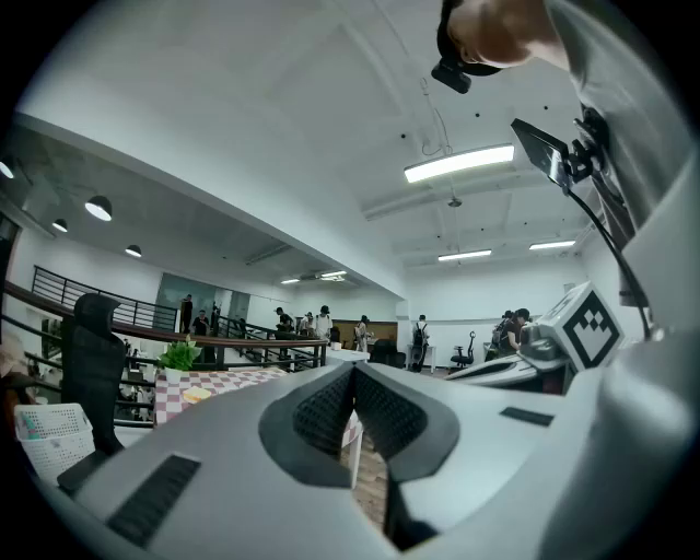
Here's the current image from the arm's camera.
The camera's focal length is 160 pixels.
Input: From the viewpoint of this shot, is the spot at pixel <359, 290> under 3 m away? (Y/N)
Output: N.
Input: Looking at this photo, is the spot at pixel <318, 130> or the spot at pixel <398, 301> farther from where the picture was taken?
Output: The spot at pixel <398, 301>.
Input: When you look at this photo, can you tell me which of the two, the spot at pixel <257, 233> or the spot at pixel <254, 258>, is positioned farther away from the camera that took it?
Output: The spot at pixel <254, 258>.
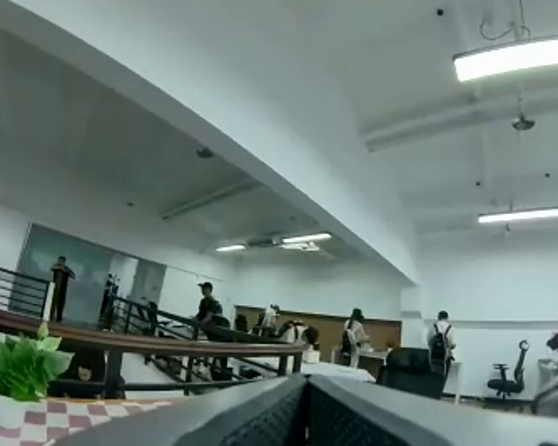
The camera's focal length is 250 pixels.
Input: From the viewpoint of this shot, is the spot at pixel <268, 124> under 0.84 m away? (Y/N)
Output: N.
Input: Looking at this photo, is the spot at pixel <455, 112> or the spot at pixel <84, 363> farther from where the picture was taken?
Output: The spot at pixel <84, 363>.
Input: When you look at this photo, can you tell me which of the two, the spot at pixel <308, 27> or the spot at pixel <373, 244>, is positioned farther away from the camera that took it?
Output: The spot at pixel <373, 244>.
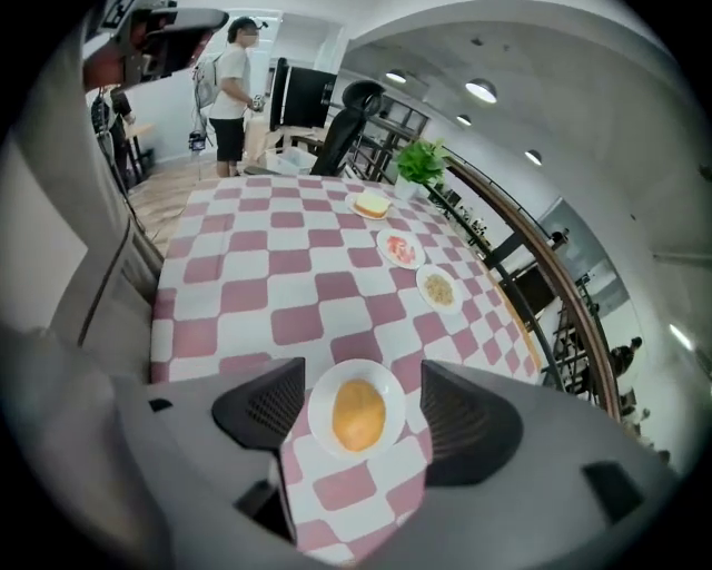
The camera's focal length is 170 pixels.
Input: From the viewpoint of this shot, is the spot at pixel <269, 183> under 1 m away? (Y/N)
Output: Y.
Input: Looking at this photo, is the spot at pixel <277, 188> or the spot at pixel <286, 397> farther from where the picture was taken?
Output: The spot at pixel <277, 188>.
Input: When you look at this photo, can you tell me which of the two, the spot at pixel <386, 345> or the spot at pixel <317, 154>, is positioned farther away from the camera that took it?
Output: The spot at pixel <317, 154>.
